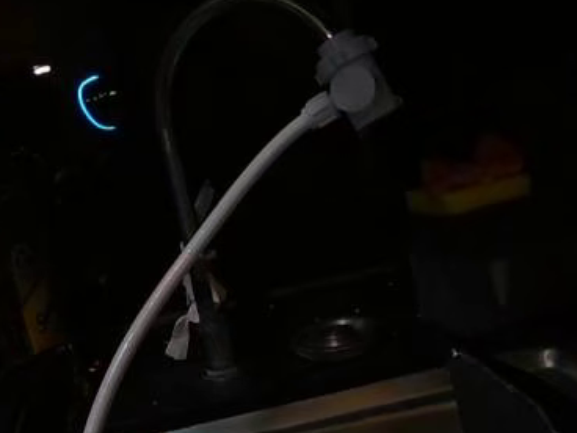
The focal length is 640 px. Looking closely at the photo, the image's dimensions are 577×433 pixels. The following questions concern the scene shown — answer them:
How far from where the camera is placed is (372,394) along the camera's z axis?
0.469 meters

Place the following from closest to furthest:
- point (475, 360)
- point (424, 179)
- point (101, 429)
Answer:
point (475, 360) → point (101, 429) → point (424, 179)

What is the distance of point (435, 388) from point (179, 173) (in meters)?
0.247

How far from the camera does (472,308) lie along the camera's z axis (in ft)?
1.663

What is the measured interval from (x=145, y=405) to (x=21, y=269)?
0.481ft

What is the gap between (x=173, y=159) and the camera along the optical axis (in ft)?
1.574

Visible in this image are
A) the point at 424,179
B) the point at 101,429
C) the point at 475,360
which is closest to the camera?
the point at 475,360

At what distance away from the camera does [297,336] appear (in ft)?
1.785

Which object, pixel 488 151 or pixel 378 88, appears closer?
pixel 378 88

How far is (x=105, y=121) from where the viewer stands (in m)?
0.527

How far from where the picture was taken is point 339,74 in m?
0.386

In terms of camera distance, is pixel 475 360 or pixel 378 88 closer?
pixel 475 360

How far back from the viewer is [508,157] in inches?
19.93

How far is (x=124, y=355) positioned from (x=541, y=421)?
32.5 centimetres

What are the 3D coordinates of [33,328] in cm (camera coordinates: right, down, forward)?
(-19.4, 8.5, 46.2)

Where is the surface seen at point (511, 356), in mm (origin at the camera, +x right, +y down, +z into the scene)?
(165, 105, 487)

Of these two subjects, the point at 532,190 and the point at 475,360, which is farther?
the point at 532,190

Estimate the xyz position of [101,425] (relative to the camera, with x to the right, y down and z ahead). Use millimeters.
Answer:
(-110, 123, 356)

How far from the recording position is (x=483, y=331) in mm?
508

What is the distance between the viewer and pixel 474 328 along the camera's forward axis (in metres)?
0.509

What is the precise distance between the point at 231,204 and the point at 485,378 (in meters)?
0.310

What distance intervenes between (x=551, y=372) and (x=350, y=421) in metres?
0.151

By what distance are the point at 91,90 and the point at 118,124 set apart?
0.035 meters
